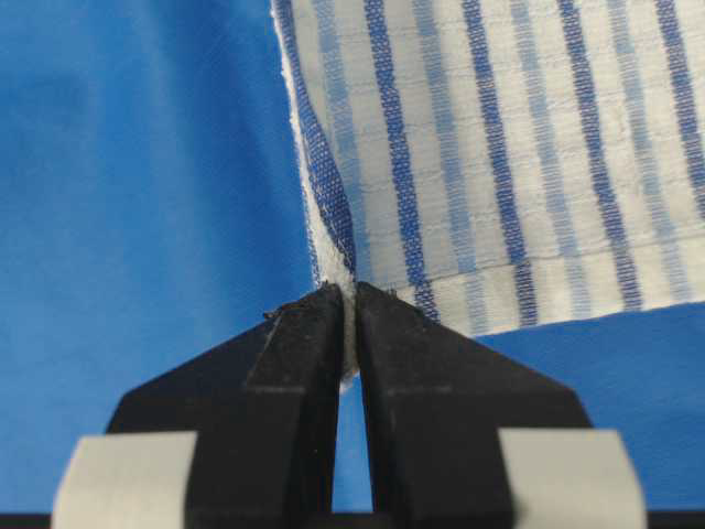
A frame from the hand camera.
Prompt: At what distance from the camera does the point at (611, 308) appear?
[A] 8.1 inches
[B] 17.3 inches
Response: A

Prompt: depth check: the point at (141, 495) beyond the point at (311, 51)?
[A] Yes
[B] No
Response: B

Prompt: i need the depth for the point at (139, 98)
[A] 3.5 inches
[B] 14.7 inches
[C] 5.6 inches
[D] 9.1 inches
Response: D

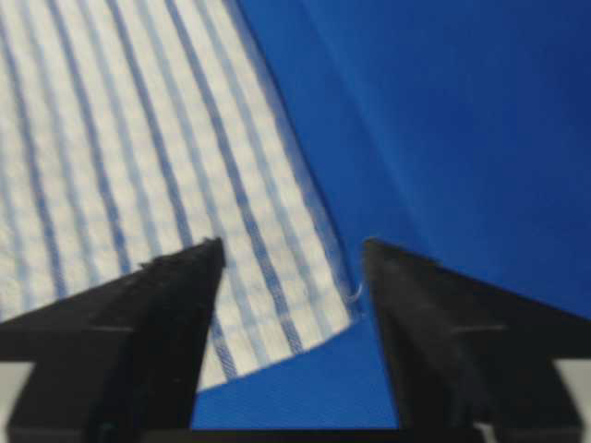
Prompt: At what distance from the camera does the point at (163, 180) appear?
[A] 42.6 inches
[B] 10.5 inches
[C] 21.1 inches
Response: B

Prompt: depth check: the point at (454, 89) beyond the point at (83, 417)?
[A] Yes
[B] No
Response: A

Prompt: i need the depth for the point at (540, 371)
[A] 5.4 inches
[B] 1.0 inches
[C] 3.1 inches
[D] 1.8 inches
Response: C

